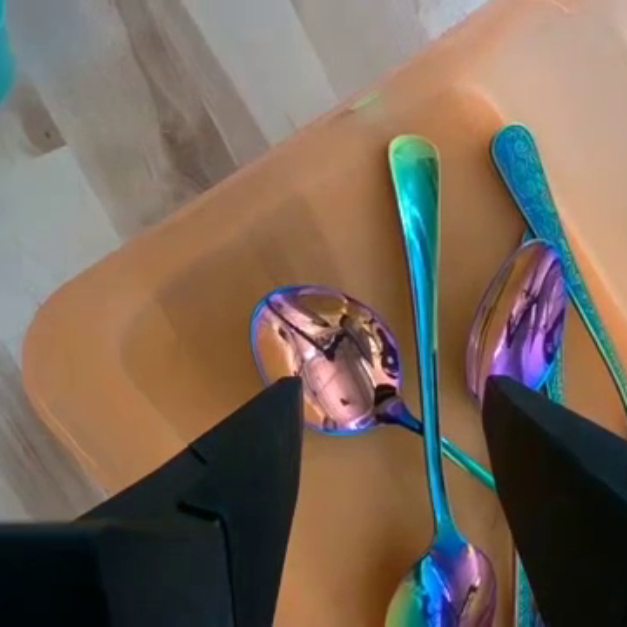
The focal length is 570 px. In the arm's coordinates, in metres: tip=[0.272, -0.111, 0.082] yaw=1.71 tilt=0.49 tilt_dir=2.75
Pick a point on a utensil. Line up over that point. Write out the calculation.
Utensil: at (324, 340)
Spot straight below the gripper: (339, 386)
Gap right in the picture ~ -0.005 m
Gap up in the picture ~ 0.014 m
Picture right, in the arm's axes = (cos(yaw), sin(yaw)) = (cos(1.71), sin(1.71)) = (-0.139, 0.990)
Picture up, in the arm's axes = (-sin(yaw), cos(yaw)) = (-0.990, -0.139)
Move = gap right * picture right + gap up * picture up = -0.005 * (-0.139, 0.990) + 0.014 * (-0.990, -0.139) = (-0.013, -0.007) m
Goal = tip + move = (0.272, -0.111) + (-0.013, -0.007) = (0.259, -0.118) m
Length of the move = sqrt((-0.013)**2 + (-0.007)**2) = 0.015 m
Lined up to begin with (within 0.02 m)? 0.015 < 0.02, so yes
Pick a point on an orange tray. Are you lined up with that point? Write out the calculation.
Orange tray: at (138, 357)
Spot straight below the gripper: (339, 386)
Gap right in the picture ~ -0.059 m
Gap up in the picture ~ 0.008 m
Picture right, in the arm's axes = (cos(yaw), sin(yaw)) = (cos(1.71), sin(1.71)) = (-0.139, 0.990)
Picture up, in the arm's axes = (-sin(yaw), cos(yaw)) = (-0.990, -0.139)
Move = gap right * picture right + gap up * picture up = -0.059 * (-0.139, 0.990) + 0.008 * (-0.990, -0.139) = (0.000, -0.060) m
Goal = tip + move = (0.272, -0.111) + (0.000, -0.060) = (0.272, -0.171) m
Length of the move = sqrt(0.000**2 + (-0.060)**2) = 0.060 m
Lined up (within 0.02 m)? 0.060 >= 0.02, so no
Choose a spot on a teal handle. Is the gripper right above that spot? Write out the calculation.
Teal handle: at (518, 162)
Spot straight below the gripper: (339, 386)
Gap right in the picture ~ 0.075 m
Gap up in the picture ~ 0.081 m
Picture right, in the arm's axes = (cos(yaw), sin(yaw)) = (cos(1.71), sin(1.71)) = (-0.139, 0.990)
Picture up, in the arm's axes = (-sin(yaw), cos(yaw)) = (-0.990, -0.139)
Move = gap right * picture right + gap up * picture up = 0.075 * (-0.139, 0.990) + 0.081 * (-0.990, -0.139) = (-0.091, 0.063) m
Goal = tip + move = (0.272, -0.111) + (-0.091, 0.063) = (0.181, -0.048) m
Length of the move = sqrt((-0.091)**2 + 0.063**2) = 0.111 m
Lined up (within 0.02 m)? 0.111 >= 0.02, so no
